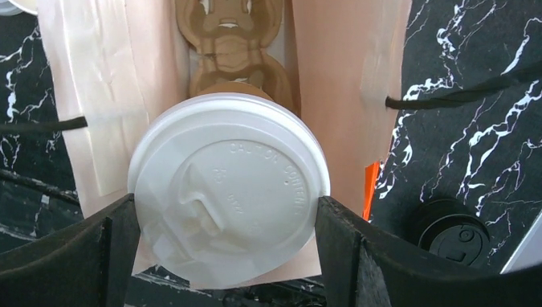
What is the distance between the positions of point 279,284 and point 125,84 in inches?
14.96

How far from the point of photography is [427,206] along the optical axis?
46.6 centimetres

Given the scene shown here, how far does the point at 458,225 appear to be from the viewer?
1.389 ft

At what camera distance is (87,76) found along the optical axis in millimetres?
163

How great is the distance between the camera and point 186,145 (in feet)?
0.43

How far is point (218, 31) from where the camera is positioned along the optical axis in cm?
36.5

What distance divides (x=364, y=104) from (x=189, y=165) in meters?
0.10

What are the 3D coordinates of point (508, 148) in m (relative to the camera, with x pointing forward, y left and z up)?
(0.470, -0.307, 0.006)

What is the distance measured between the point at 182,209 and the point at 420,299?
0.324 ft

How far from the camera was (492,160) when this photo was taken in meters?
0.47

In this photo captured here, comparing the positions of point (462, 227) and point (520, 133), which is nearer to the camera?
point (462, 227)

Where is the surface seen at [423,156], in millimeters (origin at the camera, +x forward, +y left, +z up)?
(460, -194, -4)

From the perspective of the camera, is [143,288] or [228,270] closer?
[228,270]

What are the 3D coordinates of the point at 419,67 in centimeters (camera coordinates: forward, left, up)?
(42.9, -17.6, 10.2)

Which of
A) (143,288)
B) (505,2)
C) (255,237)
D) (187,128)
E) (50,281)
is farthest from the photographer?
(143,288)

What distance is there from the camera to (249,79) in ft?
1.21

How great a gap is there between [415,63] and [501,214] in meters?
0.25

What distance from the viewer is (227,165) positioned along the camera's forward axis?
0.447 feet

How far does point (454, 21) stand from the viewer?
419 mm

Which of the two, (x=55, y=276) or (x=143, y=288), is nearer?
(x=55, y=276)

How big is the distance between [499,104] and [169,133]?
0.46 m

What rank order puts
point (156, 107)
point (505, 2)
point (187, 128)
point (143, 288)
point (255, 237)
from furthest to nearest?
point (143, 288), point (505, 2), point (156, 107), point (255, 237), point (187, 128)

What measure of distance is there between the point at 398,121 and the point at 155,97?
0.33 m
